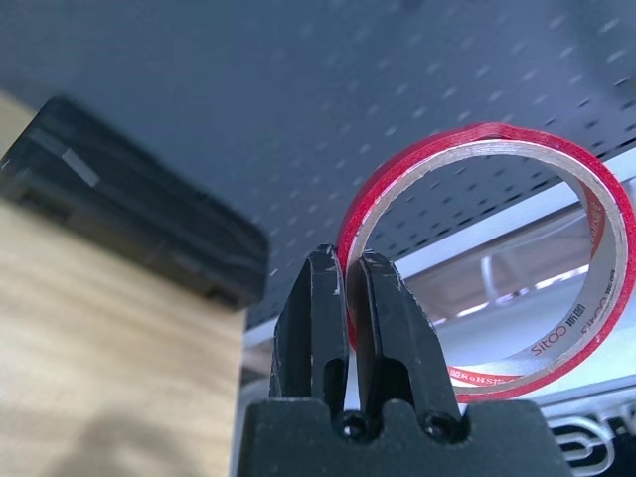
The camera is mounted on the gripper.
Comparing the point at column 19, row 419 and the point at column 376, row 81, the more distant object is the point at column 376, row 81.
A straight line from the point at column 202, row 191 to the point at column 30, row 332 would be 6.3 inches long.
The range from the camera to the point at column 202, row 191 is 13.0 inches.
The point at column 591, row 165 lies at roughly 4.4 inches from the camera.
Seen from the camera, the point at column 111, row 387 lies at a depth of 9.3 inches.
The point at column 30, row 332 appears at a camera distance of 8.5 inches.
The point at column 206, row 44 lies at roughly 9.7 inches from the camera.
